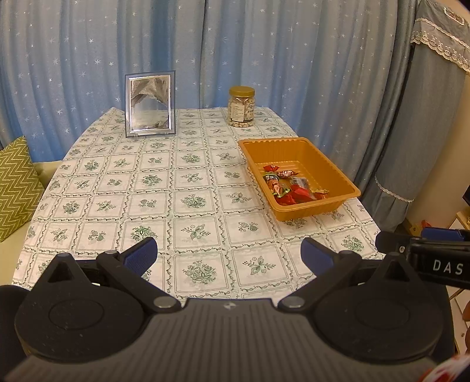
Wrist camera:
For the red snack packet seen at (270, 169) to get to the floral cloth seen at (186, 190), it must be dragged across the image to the left.
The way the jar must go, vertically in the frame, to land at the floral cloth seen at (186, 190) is down.
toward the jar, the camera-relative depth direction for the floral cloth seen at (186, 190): farther
